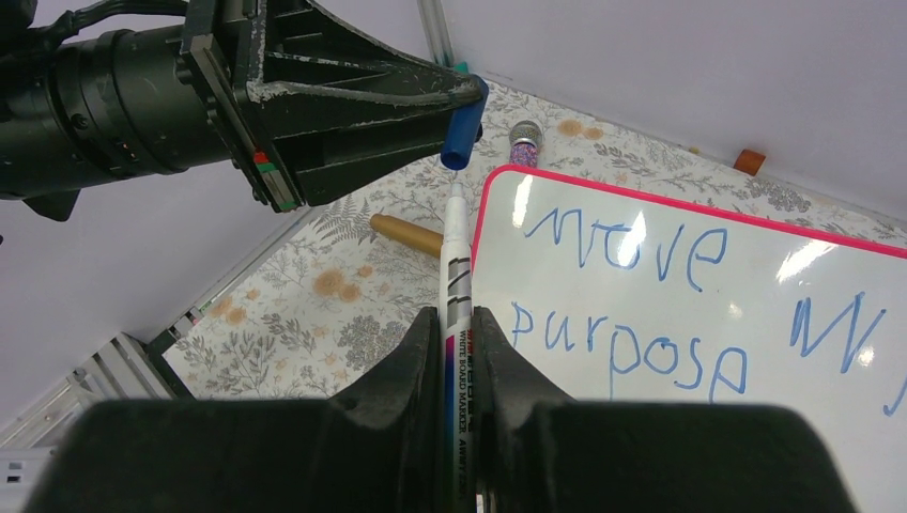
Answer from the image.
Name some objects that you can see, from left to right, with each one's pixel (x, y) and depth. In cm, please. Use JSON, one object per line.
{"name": "brown wooden handle", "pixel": [428, 242], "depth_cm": 63.4}
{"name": "purple glitter bottle", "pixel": [525, 138], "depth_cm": 69.3}
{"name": "whiteboard with red edge", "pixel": [611, 292], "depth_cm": 38.2}
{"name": "small brown wooden block", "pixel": [749, 161], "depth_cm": 62.9}

